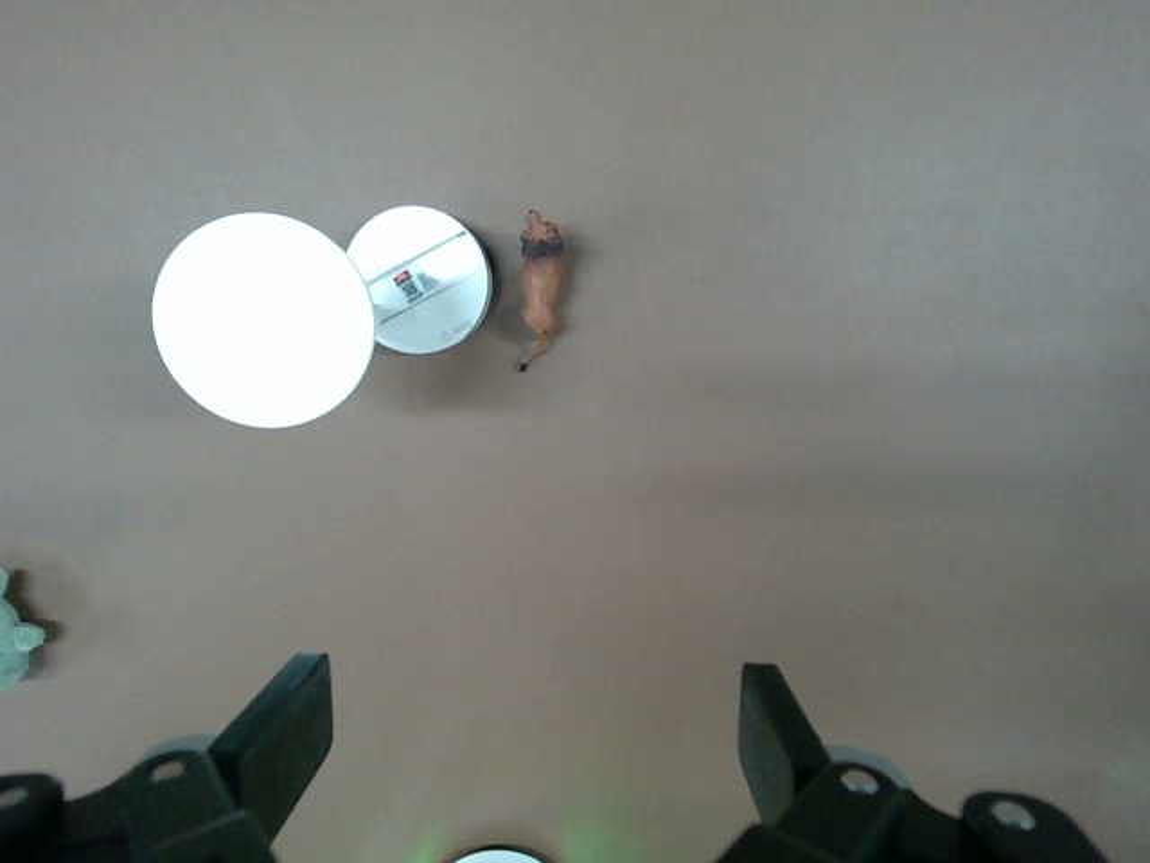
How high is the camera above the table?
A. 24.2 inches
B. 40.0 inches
A.

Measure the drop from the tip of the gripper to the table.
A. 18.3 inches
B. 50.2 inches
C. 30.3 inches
A.

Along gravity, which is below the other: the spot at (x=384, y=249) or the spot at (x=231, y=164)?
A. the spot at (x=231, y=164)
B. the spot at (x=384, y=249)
A.

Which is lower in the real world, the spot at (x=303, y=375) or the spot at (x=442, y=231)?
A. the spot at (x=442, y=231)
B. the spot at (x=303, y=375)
A.

